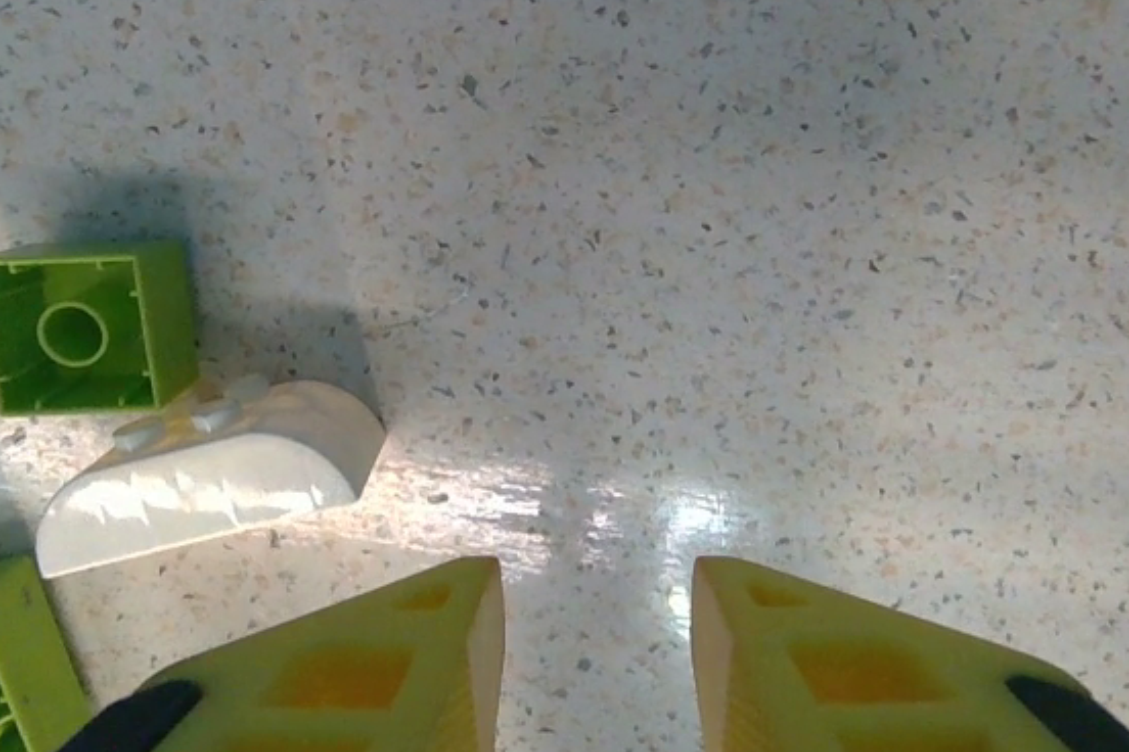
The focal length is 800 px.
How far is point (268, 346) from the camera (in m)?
0.179
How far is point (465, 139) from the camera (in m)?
0.172
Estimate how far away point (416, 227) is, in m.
0.175
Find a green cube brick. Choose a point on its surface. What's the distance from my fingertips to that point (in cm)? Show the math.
Where the fingertips would meet: at (597, 597), depth ≈ 9.3 cm
Green cube brick: at (84, 323), depth ≈ 16.0 cm
Forward = object depth - fingertip depth = 16.0 - 9.3 = 6.7 cm
Right of the fingertips ≈ -10.2 cm
Down from the fingertips ≈ -3.0 cm
Distance = √(forward² + right² + down²) = √(6.7² + (-10.2)² + (-3.0)²) = 12.6 cm
